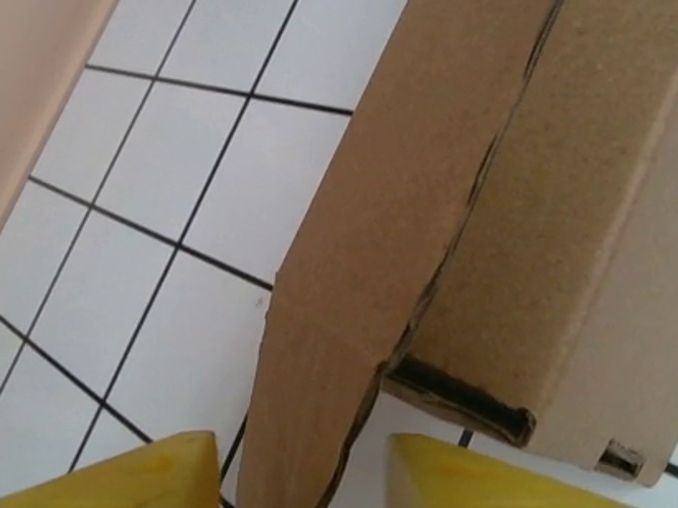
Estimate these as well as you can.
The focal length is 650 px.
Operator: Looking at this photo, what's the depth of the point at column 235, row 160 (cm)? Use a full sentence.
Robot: The distance between the lens and the point at column 235, row 160 is 37.4 cm.
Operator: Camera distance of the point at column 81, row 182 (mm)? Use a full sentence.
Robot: The point at column 81, row 182 is at a depth of 452 mm.
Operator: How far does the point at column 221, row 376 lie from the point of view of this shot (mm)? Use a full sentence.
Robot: Measured from the camera, the point at column 221, row 376 is 327 mm away.
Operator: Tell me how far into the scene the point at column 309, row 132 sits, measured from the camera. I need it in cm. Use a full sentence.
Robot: The z-distance from the camera to the point at column 309, row 132 is 35.1 cm.
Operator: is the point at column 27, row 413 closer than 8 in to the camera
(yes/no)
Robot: No.
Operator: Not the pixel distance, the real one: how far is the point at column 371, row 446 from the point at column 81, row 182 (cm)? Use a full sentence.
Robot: The distance of the point at column 371, row 446 from the point at column 81, row 182 is about 29.6 cm.
